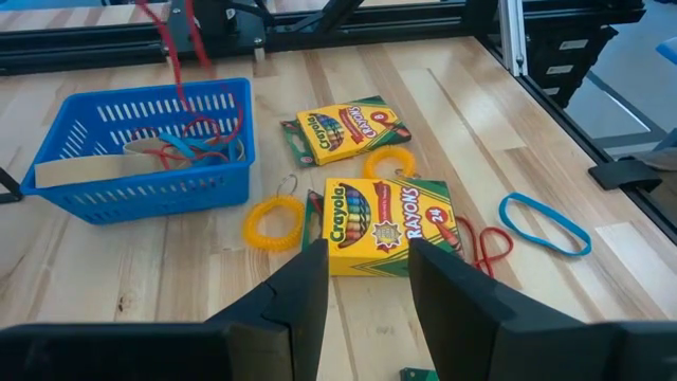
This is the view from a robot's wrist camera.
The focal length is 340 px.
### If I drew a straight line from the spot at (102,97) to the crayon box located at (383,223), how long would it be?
Estimated: 26.1 cm.

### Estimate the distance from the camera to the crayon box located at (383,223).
The crayon box located at (383,223) sits about 24.5 cm away.

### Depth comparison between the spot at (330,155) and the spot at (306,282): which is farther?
I'd go with the spot at (330,155).

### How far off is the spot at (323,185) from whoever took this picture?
Around 30.5 cm.

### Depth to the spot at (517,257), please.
That's 26.1 cm.

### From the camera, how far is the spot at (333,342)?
21.9 cm, roughly.

